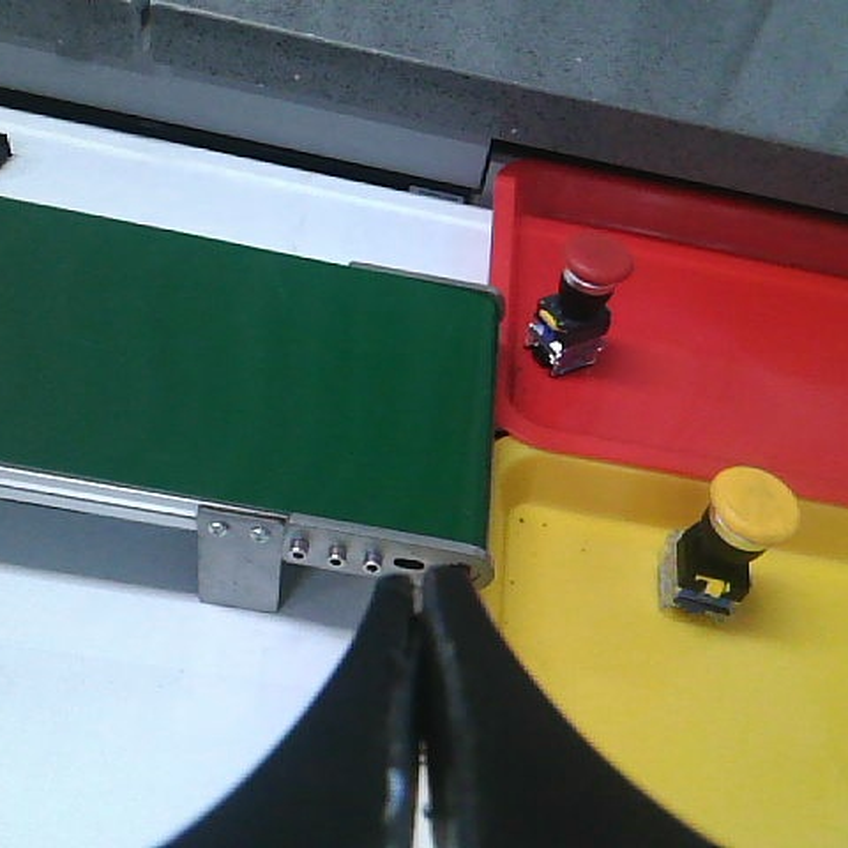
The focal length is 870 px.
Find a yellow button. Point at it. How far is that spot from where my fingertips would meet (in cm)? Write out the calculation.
Where the fingertips would meet: pixel (440, 642), depth ≈ 11.7 cm
Yellow button: pixel (755, 513), depth ≈ 35.5 cm
Forward = object depth − fingertip depth = 35.5 − 11.7 = 23.8 cm
Right of the fingertips ≈ 13.4 cm
Down from the fingertips ≈ 1.3 cm
Distance = √(forward² + right² + down²) = √(23.8² + 13.4² + 1.3²) = 27.3 cm
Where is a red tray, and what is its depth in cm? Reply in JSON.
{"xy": [810, 348], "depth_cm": 55.0}
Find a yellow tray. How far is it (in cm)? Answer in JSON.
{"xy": [818, 719], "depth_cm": 38.1}
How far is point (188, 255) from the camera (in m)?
0.412
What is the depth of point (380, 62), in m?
0.526
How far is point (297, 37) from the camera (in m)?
0.521
